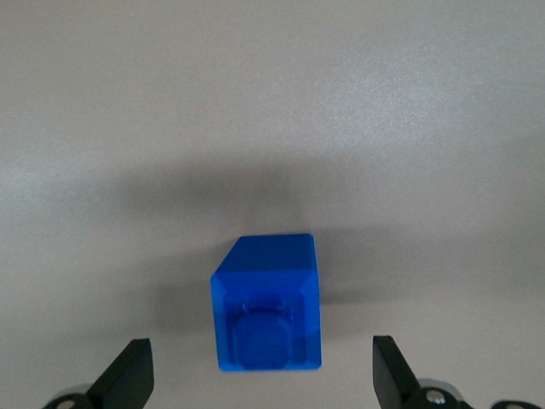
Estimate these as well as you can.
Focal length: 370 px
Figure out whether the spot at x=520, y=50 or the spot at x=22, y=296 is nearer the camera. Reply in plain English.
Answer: The closer one is the spot at x=520, y=50.
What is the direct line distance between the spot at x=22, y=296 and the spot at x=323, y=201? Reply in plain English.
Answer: Somewhere around 20.0 cm.
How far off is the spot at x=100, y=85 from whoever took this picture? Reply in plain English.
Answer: The depth is 22.0 cm.
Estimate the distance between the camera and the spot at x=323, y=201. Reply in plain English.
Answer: Close to 21.8 cm.
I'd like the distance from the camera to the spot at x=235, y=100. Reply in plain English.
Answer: The depth is 21.4 cm.
